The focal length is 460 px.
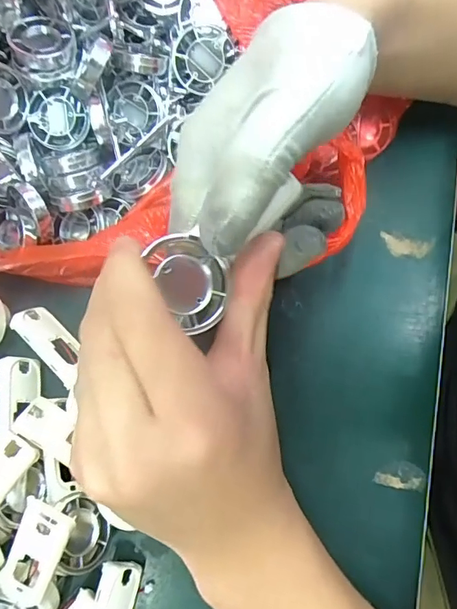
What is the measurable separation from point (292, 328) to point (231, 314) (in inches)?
4.99

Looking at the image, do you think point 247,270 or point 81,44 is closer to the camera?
point 247,270

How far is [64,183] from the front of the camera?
28.4cm

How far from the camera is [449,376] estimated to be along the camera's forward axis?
16.12 inches

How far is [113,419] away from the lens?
5.69 inches

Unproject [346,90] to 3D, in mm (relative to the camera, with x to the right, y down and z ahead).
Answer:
(43, -79, 168)

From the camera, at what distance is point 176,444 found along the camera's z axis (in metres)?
0.137

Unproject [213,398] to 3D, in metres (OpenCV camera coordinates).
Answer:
(-0.005, 0.030, 0.144)

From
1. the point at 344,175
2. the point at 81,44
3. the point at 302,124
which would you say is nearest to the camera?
the point at 302,124

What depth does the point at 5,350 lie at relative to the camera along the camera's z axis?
0.276 meters

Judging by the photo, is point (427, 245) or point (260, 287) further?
point (427, 245)

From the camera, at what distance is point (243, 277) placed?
17.7 cm

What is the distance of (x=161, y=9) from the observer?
0.280 meters

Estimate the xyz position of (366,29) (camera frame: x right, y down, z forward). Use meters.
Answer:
(0.055, -0.110, 0.183)

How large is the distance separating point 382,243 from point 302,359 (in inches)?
3.74

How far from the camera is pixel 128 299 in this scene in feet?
0.494

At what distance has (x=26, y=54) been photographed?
0.274m

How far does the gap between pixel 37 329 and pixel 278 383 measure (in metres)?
0.151

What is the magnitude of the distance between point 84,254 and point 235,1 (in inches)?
6.59

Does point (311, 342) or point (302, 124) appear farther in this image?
point (311, 342)

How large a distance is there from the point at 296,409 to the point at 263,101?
192mm

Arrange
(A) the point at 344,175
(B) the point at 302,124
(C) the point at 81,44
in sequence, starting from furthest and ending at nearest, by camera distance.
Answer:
1. (C) the point at 81,44
2. (A) the point at 344,175
3. (B) the point at 302,124

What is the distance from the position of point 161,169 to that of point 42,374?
0.145 m
